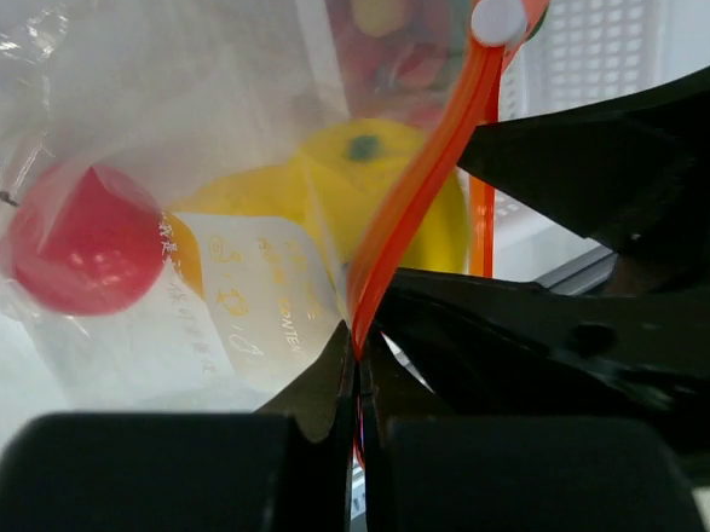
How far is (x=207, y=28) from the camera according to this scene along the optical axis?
0.281m

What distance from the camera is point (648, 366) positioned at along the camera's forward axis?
0.077 meters

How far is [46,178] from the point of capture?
269mm

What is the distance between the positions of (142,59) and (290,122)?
9.2cm

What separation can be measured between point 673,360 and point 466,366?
5.0cm

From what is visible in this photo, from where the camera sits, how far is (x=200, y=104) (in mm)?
291

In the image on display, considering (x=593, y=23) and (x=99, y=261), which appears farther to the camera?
(x=593, y=23)

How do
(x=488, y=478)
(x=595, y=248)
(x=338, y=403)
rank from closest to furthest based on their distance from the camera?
(x=488, y=478) → (x=338, y=403) → (x=595, y=248)

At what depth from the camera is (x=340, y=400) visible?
84 millimetres

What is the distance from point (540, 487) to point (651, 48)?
38.8 centimetres

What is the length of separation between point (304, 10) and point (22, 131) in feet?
0.566

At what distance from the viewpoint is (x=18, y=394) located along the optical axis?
305mm

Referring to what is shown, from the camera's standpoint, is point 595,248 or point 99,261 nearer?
point 99,261

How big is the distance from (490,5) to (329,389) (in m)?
0.113

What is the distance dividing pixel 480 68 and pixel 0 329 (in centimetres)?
30.9

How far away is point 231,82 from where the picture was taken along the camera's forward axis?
29.4cm

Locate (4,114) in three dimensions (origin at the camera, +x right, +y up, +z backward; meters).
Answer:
(-0.187, 0.081, -0.255)

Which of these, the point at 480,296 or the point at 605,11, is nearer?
the point at 480,296

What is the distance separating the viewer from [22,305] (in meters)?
0.286

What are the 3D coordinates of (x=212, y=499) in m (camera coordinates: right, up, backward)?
(-0.009, -0.015, -0.031)

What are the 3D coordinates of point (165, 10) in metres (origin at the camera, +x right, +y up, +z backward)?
(-0.108, 0.146, -0.270)

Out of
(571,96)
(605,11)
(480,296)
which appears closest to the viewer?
(480,296)

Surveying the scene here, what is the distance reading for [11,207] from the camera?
0.870 feet
